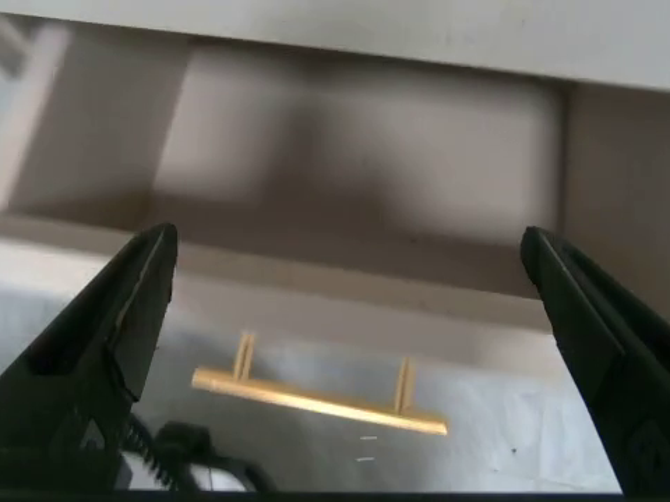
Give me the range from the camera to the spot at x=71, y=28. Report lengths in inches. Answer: ~9.1 inches
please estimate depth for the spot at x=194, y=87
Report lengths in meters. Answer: ~0.355 meters
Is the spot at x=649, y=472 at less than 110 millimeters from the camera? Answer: Yep
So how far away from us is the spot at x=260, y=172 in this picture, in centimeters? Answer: ~34.4 centimeters
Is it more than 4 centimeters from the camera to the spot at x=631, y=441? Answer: Yep
